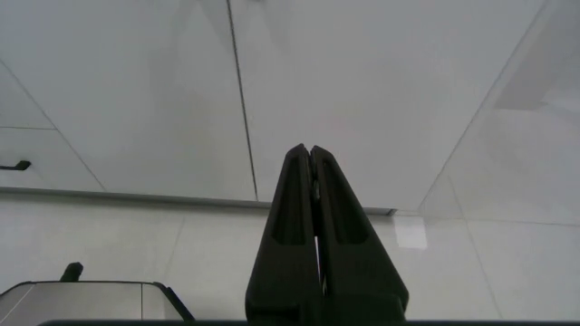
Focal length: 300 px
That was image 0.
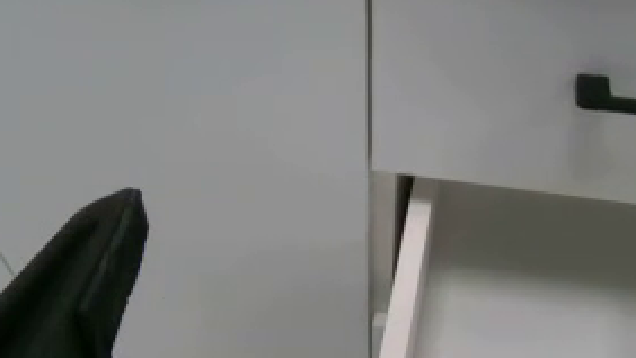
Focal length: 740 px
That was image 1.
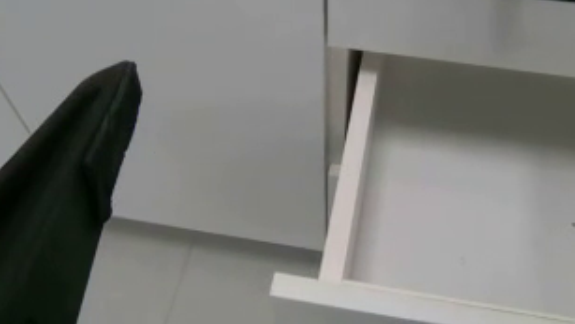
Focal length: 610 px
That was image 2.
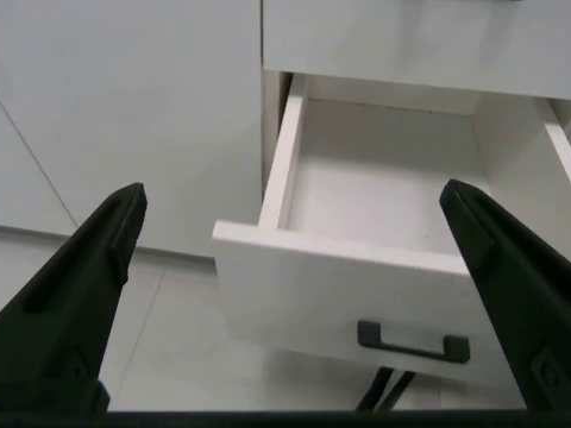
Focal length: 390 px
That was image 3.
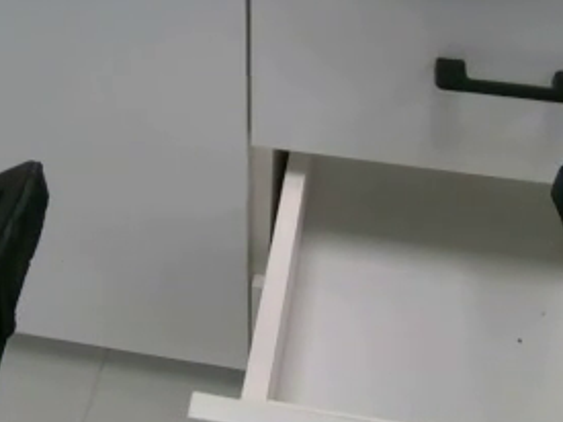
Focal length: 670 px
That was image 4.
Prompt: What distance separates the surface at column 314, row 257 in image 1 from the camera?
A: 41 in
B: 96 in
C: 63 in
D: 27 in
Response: D

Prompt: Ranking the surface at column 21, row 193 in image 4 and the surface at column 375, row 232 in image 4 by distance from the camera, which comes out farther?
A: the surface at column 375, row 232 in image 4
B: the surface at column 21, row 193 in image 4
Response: A

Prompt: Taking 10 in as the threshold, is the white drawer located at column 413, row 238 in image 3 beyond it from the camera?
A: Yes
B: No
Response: A

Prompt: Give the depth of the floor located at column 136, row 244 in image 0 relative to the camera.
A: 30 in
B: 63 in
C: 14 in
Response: A

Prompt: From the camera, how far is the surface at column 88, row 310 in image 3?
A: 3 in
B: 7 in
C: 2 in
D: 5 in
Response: A

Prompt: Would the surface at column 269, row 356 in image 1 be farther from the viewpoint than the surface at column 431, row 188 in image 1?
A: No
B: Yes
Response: B

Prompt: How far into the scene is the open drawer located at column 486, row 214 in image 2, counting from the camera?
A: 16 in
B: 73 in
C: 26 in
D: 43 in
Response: C

